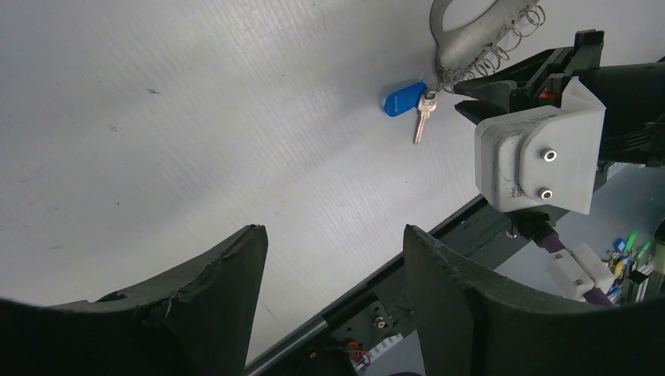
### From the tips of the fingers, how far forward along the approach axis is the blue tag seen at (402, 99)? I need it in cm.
16.8 centimetres.

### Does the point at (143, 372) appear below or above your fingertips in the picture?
Below.

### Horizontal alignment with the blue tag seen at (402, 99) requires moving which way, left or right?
Right.

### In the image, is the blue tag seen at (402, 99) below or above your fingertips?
Above.

